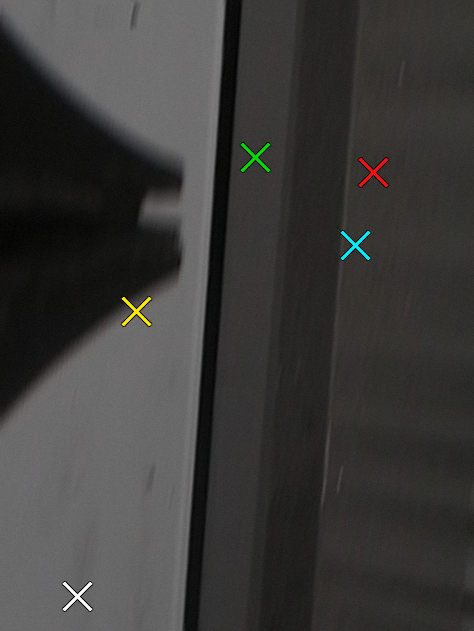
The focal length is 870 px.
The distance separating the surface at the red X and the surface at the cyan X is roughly 0.060 metres.
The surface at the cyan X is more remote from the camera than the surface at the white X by 0.079 metres.
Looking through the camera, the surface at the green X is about 0.589 metres away.
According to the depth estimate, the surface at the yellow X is 0.525 metres from the camera.
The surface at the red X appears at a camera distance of 0.608 metres.
